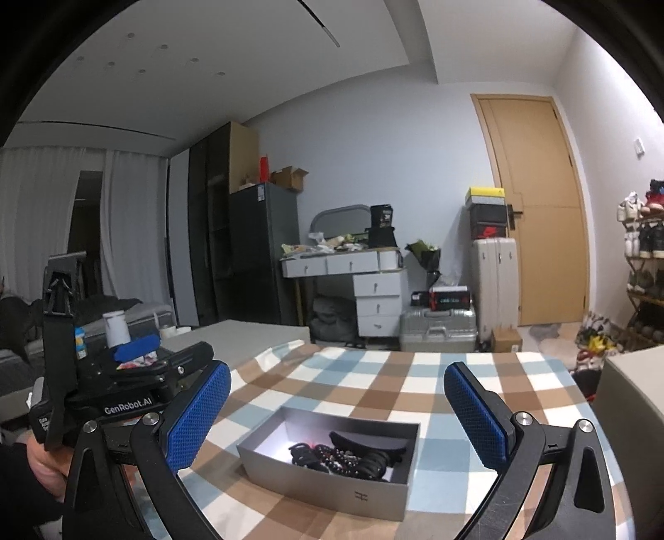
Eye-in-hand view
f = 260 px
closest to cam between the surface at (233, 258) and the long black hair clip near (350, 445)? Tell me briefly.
The closer one is the long black hair clip near (350, 445).

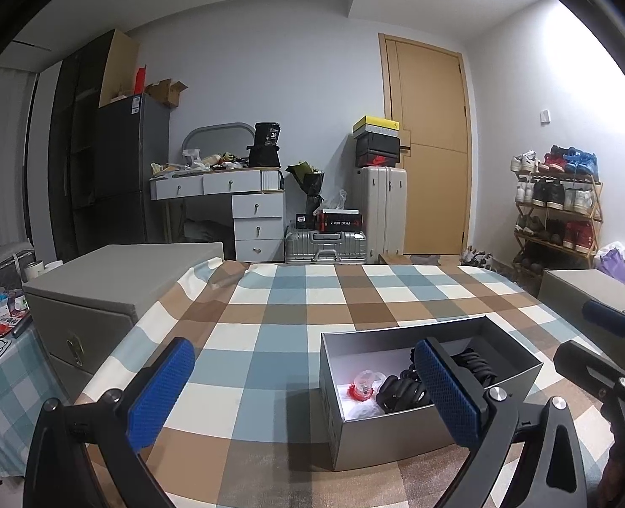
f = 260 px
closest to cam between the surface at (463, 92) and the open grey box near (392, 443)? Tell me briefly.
The closer one is the open grey box near (392, 443).

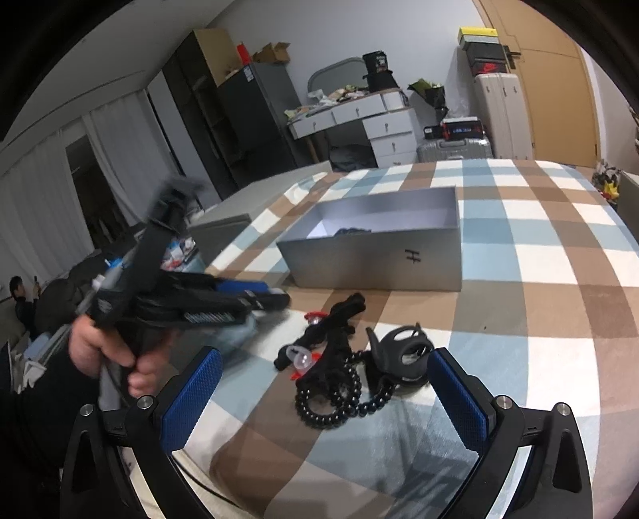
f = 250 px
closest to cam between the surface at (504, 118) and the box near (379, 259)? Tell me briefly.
The closer one is the box near (379, 259).

